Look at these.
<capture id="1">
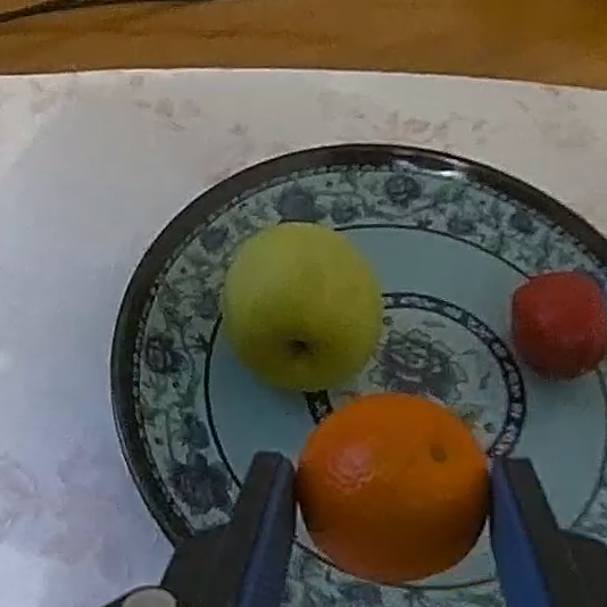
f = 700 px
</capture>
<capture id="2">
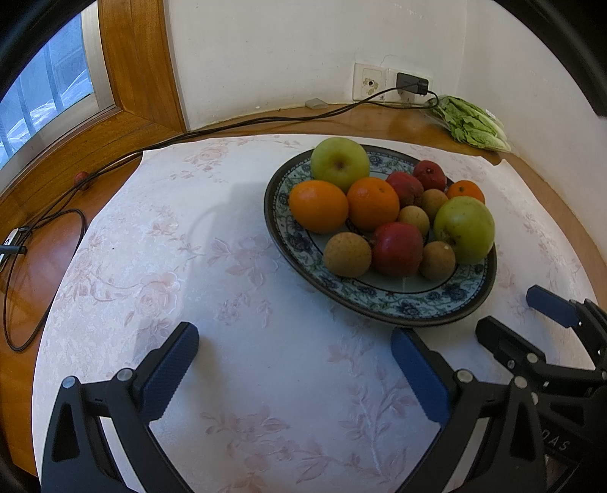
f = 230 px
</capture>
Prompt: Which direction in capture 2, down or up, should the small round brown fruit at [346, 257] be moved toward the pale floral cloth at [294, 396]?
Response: Down.

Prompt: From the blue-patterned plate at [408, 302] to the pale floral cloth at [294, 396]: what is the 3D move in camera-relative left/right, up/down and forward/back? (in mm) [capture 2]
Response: Left by 61 mm, down by 40 mm, back by 20 mm.

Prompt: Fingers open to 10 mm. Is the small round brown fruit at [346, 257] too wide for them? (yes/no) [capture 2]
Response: Yes.

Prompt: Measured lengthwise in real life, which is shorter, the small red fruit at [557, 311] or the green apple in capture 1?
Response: The small red fruit.

